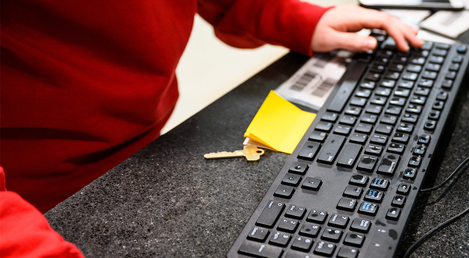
The range from the camera to the yellow sticky note is 57 centimeters.
A gripper closing on the yellow sticky note needs an opening of about 7 centimeters.
In the real world, the longest dimension of the brass key near (x=244, y=152) is about 6 centimeters.
Going straight from the brass key near (x=244, y=152) to the yellow sticky note near (x=279, y=124) covers 5 centimeters.
